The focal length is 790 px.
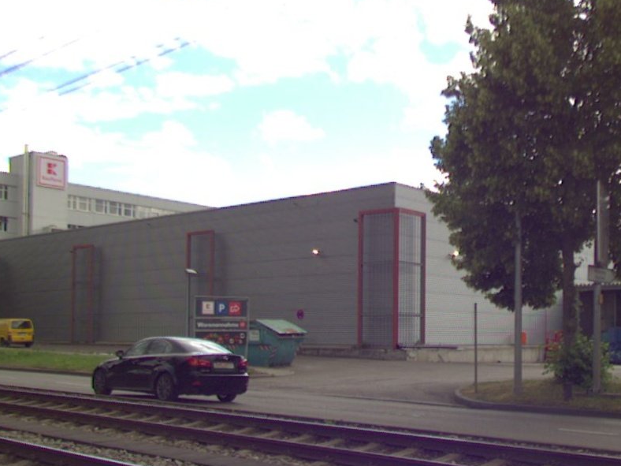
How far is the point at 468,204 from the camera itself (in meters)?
19.7

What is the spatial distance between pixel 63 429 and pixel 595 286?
452 inches

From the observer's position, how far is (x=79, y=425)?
11904mm

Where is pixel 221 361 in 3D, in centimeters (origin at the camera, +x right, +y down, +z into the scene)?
(-173, 248, 1563)

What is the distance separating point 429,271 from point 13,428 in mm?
36113

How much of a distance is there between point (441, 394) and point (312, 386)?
5159 millimetres

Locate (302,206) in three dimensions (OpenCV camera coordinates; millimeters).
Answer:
(-420, -1533, 48139)

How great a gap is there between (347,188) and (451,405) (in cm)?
2791

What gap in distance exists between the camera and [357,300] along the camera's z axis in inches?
1716

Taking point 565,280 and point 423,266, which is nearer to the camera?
point 565,280

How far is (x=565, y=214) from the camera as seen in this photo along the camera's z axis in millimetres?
17136

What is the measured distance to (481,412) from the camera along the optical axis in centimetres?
1560

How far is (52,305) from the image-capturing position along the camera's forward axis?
67.2 m

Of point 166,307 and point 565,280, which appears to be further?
point 166,307

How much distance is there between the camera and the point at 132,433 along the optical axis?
10.7 m

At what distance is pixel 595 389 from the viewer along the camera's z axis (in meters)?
16.5

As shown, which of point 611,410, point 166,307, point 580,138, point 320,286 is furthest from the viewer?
point 166,307

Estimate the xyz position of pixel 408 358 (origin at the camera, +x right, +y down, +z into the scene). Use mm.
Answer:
(5249, 6445, 41013)

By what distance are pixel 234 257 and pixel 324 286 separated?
835 centimetres

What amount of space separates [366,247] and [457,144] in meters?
24.7

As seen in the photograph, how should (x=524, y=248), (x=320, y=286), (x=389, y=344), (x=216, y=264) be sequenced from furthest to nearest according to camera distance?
(x=216, y=264) > (x=320, y=286) > (x=389, y=344) > (x=524, y=248)

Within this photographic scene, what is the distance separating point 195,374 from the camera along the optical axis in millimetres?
16127

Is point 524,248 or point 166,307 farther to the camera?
point 166,307
